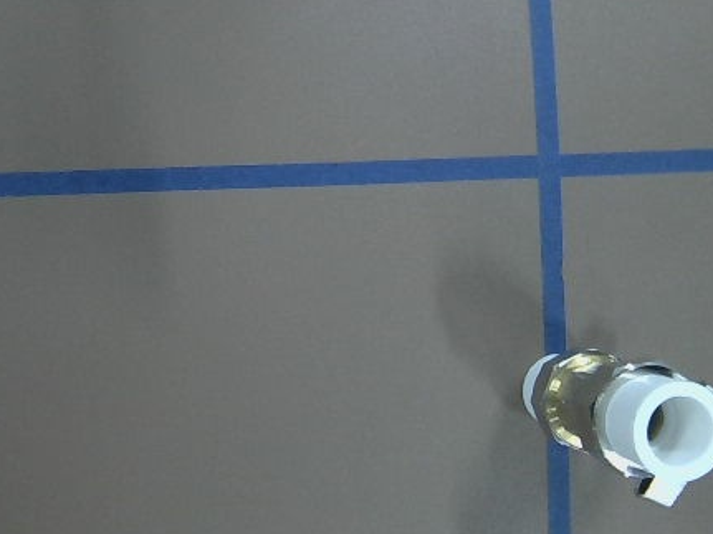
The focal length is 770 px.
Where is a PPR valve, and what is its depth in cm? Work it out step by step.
Position in the image: (649, 420)
Edges: (602, 459), (650, 362)
Size in the image = √((650 − 602)² + (459 − 362)²) = 108 px
True size ≈ 3.9 cm
Depth = focal length × true size / size in the image = 770 × 3.9 / 108 = 27.8 cm
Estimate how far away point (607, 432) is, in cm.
26.4
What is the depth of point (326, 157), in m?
0.334
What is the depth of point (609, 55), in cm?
34.1
